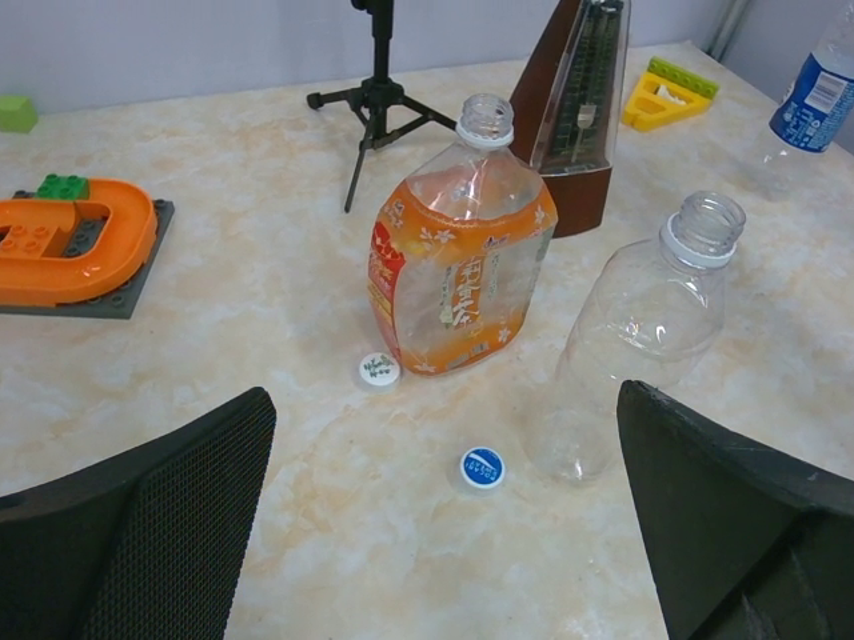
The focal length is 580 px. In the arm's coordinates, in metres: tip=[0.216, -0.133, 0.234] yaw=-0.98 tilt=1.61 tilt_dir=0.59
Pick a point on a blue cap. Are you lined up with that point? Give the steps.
Blue cap: at (482, 467)
Going straight down, the gripper lands at: (402, 628)
Error right in the picture ≈ 0.045 m
Error up in the picture ≈ 0.092 m
Picture right, in the arm's axes = (cos(yaw), sin(yaw)) = (cos(-0.98), sin(-0.98)) = (0.557, -0.830)
Picture up, in the arm's axes = (-sin(yaw), cos(yaw)) = (0.830, 0.557)
Move = error right · picture right + error up · picture up = 0.045 · (0.557, -0.830) + 0.092 · (0.830, 0.557) = (0.101, 0.014) m
New position = tip + move = (0.216, -0.133) + (0.101, 0.014) = (0.317, -0.119) m
Distance to move = √(0.101² + 0.014²) = 0.102 m
Lined up (within 0.02 m)? 0.102 ≥ 0.02, so no
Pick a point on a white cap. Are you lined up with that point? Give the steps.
White cap: at (376, 370)
Going straight down, the gripper lands at: (402, 628)
Error right in the picture ≈ -0.028 m
Error up in the picture ≈ 0.163 m
Picture right, in the arm's axes = (cos(yaw), sin(yaw)) = (cos(-0.98), sin(-0.98)) = (0.557, -0.830)
Picture up, in the arm's axes = (-sin(yaw), cos(yaw)) = (0.830, 0.557)
Move = error right · picture right + error up · picture up = -0.028 · (0.557, -0.830) + 0.163 · (0.830, 0.557) = (0.120, 0.114) m
New position = tip + move = (0.216, -0.133) + (0.120, 0.114) = (0.336, -0.019) m
Distance to move = √(0.120² + 0.114²) = 0.166 m
Lined up (within 0.02 m)? 0.166 ≥ 0.02, so no
